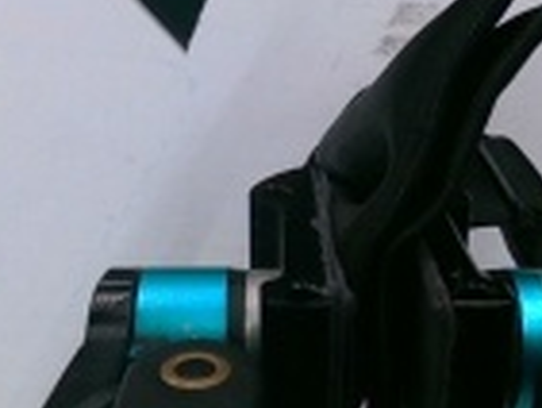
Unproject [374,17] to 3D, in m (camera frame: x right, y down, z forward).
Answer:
(0.056, -0.101, 0.450)

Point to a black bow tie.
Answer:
(424,117)

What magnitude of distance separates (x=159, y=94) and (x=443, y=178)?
34.2 cm

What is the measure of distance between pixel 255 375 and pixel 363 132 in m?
0.051

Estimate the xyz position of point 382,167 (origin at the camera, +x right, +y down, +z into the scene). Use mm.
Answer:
(13, -4, 100)

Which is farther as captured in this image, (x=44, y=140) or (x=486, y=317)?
(x=44, y=140)

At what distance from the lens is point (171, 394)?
0.220ft

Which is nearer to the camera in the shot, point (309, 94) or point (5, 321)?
point (5, 321)

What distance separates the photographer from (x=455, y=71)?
94 millimetres

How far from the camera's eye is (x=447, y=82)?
9.4cm

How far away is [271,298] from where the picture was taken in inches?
3.38

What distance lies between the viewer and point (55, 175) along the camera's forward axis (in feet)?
1.263

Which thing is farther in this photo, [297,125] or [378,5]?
[378,5]

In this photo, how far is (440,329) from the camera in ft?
0.269

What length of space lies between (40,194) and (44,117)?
0.057m

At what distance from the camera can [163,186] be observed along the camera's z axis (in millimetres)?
373

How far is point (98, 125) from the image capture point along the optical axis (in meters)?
0.408

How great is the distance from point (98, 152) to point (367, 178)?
0.304 m
